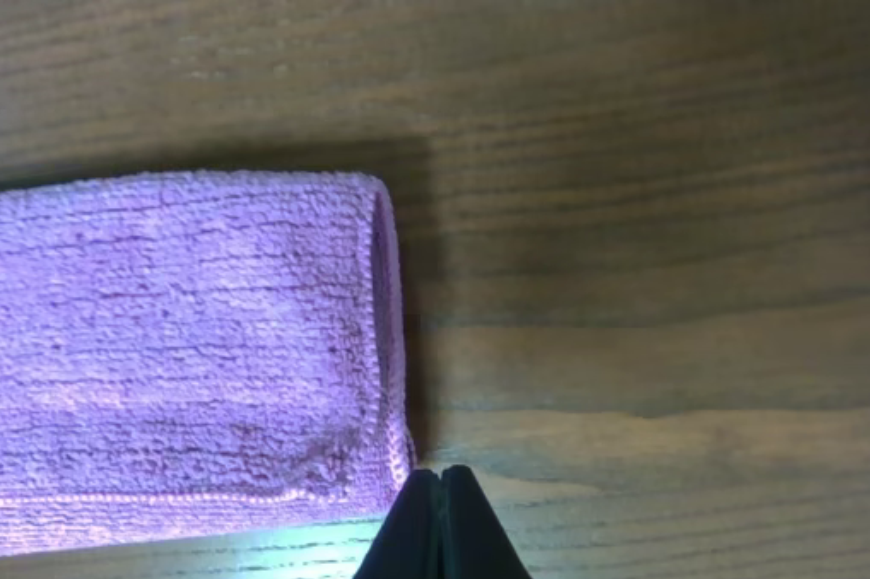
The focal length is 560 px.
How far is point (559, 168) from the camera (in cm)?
16.2
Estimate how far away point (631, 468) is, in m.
0.157
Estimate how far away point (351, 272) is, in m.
0.140
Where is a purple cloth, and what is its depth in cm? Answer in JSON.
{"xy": [147, 318], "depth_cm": 15.0}
